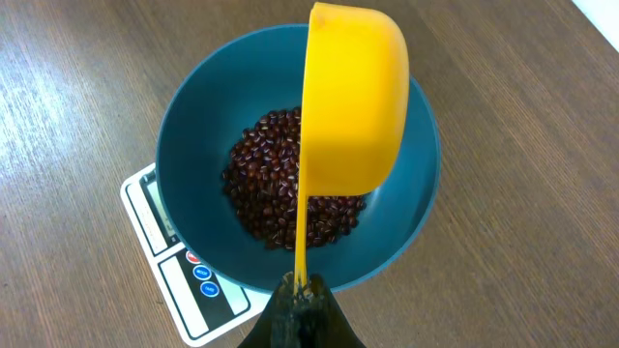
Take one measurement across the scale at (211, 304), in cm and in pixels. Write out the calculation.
Physical span ≈ 14.6 cm
Edges: (121, 197), (234, 327)
Span in pixels = √((234 - 121)² + (327 - 197)²) = 172 px
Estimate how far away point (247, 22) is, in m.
0.327
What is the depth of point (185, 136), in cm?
20.8
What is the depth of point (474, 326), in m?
0.256
